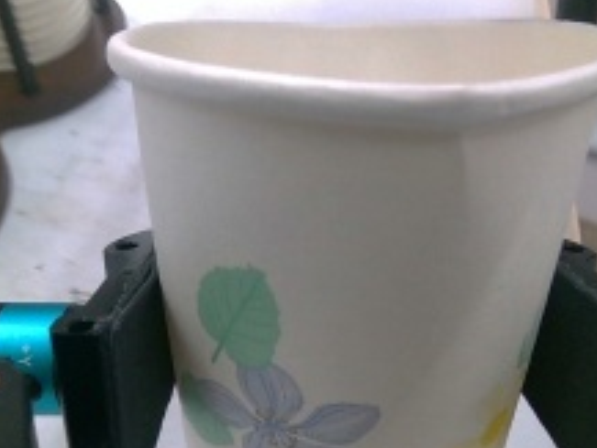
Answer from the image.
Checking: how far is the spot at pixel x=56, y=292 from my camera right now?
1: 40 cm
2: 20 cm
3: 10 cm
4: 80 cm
2
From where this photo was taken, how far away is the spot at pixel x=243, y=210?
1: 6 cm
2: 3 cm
1
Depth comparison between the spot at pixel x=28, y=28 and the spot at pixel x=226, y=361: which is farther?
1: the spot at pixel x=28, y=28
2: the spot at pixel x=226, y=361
1
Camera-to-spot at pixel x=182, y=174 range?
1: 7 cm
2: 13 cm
1
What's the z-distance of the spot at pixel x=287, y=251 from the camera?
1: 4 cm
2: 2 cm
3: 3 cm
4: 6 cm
4
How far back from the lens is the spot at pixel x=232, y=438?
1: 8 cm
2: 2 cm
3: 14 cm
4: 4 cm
1
